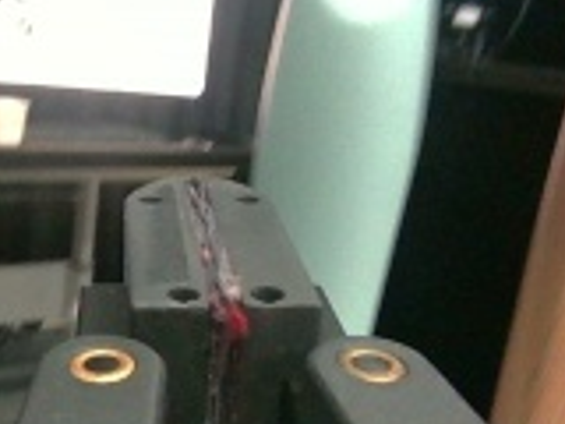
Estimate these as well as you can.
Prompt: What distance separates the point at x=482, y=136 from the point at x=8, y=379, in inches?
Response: ~52.7 in

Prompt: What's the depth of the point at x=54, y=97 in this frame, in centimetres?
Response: ~176.0 cm

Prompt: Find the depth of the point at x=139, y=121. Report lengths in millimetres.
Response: ~1993 mm

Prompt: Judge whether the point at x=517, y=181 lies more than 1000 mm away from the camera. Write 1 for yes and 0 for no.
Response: 1

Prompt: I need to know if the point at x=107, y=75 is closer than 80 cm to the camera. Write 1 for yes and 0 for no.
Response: 0

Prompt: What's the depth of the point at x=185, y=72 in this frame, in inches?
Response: ~73.9 in

